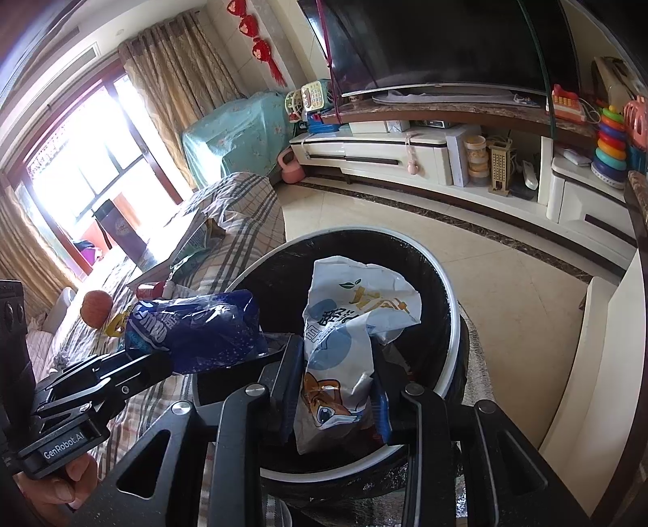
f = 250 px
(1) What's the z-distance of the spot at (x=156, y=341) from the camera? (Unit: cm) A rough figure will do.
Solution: 13 cm.
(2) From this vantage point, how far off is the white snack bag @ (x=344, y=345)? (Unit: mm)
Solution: Looks like 92 mm.
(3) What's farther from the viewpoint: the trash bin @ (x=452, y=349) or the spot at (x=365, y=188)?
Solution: The spot at (x=365, y=188) is farther.
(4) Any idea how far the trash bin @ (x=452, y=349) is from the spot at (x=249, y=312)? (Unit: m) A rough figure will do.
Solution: Roughly 0.11 m in a straight line.
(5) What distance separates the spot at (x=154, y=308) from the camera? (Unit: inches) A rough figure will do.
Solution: Approximately 5 in.
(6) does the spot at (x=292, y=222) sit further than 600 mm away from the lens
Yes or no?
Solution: Yes.
